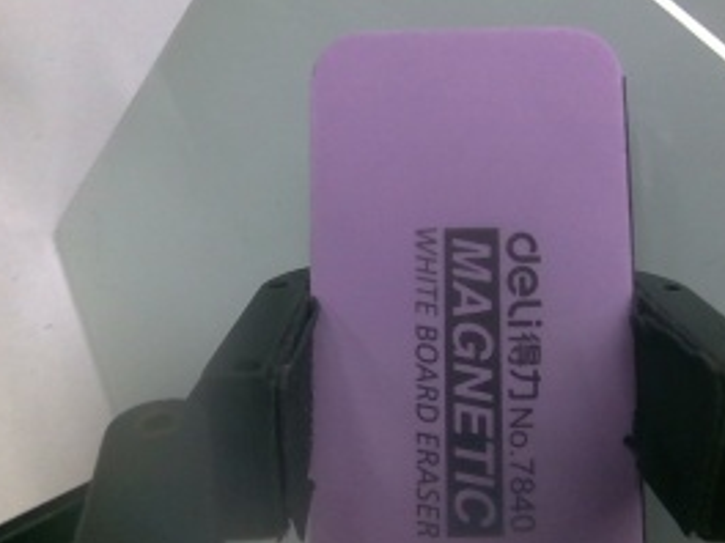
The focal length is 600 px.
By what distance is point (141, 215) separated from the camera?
21.4 centimetres

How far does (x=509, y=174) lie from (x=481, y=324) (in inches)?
0.89

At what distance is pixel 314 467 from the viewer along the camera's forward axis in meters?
0.089

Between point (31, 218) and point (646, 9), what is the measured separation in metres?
0.244

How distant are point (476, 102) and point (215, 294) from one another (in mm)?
119

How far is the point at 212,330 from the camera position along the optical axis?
0.186 meters

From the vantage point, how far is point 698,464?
69 millimetres

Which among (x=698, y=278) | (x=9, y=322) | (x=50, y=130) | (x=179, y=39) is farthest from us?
(x=50, y=130)

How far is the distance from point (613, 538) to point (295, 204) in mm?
114

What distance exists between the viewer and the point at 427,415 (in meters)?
0.087

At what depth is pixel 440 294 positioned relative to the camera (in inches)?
3.45

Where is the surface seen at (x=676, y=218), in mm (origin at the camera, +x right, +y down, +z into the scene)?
(63, -11, 115)

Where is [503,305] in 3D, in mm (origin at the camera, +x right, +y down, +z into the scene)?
(21, 5, 86)

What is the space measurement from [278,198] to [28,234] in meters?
0.142

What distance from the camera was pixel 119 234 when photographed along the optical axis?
0.734 ft

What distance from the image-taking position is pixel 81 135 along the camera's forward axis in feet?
0.974

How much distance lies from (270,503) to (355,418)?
1.9 centimetres

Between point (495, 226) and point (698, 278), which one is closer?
point (495, 226)

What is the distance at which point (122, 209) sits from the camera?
223mm

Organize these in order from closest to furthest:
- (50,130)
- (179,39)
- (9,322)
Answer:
(179,39) < (9,322) < (50,130)

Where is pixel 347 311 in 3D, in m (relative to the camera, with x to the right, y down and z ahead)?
(-0.002, 0.006, 0.090)

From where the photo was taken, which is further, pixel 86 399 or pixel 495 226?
pixel 86 399

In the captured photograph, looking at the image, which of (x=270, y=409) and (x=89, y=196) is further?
(x=89, y=196)
